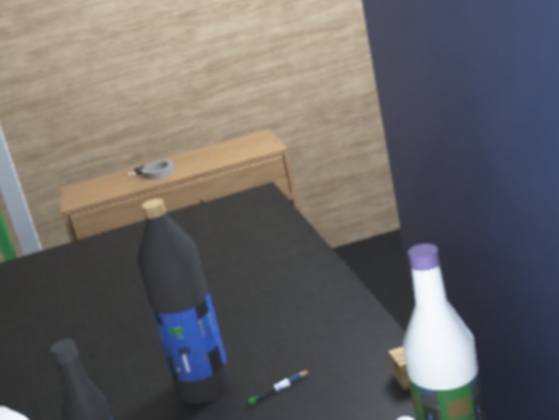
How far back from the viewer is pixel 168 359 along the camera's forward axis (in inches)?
49.20

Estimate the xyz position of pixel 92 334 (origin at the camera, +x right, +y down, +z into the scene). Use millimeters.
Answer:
(-340, 227, 1509)

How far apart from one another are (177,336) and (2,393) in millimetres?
380

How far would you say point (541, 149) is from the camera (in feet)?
4.520

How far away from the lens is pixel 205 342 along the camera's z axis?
1.231 m

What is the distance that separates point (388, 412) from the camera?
116.5cm

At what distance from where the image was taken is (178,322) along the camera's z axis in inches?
47.43

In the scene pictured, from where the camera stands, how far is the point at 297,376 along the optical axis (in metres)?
1.264

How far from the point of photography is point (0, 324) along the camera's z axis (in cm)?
161.4

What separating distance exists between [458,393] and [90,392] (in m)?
0.438

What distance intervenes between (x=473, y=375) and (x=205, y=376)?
0.436 meters

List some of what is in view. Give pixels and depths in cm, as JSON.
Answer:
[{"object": "bottle", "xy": [182, 309], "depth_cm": 119.7}]

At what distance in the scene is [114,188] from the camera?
2664 mm

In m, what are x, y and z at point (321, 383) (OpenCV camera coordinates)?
(0.059, 0.253, 1.251)
